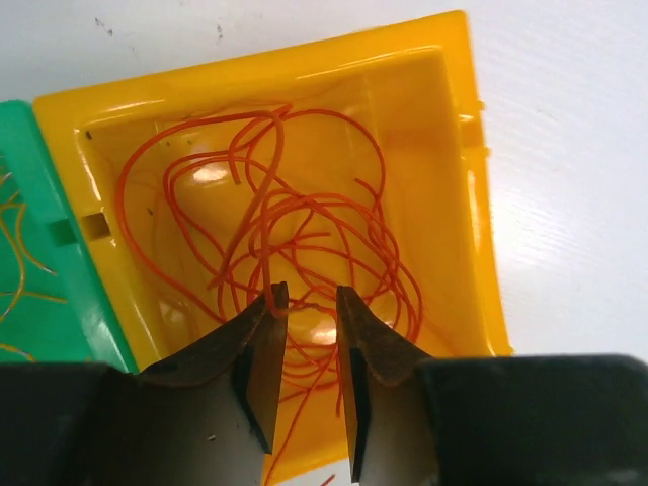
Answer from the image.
Operator: Along the viewing direction, how far away is point column 559, row 64?
Options: 38.9cm | 76.7cm | 19.7cm | 10.0cm
Robot: 19.7cm
Operator: Does the camera see point column 502, row 215 at a greater distance than point column 97, row 135?
Options: No | Yes
Robot: Yes
Operator: Along the viewing direction, how far away is point column 488, row 81?
Options: 19.4cm | 4.8cm | 9.7cm
Robot: 19.4cm
